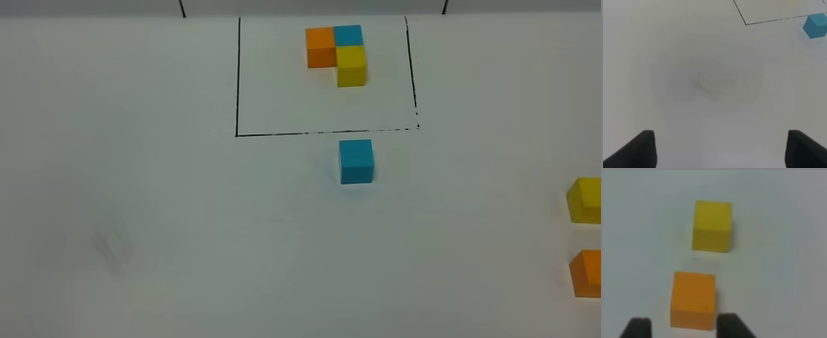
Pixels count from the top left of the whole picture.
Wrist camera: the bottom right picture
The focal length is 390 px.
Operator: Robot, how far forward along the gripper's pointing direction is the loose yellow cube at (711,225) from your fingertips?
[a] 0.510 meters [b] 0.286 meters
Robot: b
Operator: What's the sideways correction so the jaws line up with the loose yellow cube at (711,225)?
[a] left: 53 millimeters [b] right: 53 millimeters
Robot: b
